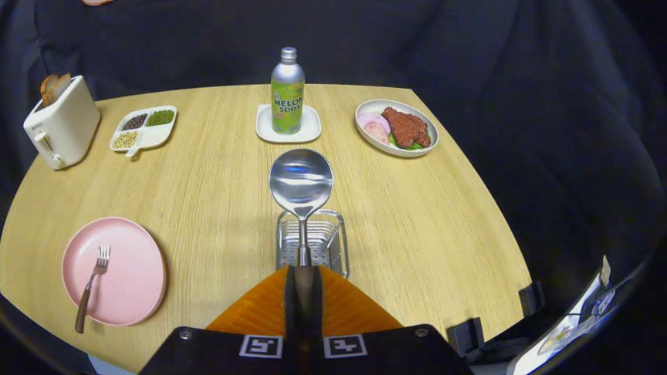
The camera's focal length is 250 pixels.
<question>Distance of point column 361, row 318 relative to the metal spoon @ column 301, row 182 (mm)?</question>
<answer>103</answer>
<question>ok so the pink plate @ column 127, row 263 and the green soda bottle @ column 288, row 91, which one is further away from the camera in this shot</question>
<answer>green soda bottle</answer>
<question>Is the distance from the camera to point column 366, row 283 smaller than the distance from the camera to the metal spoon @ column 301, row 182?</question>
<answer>No</answer>
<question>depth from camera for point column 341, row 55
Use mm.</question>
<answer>666</answer>
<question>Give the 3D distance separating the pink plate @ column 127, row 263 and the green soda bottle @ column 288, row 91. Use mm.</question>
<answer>424</answer>
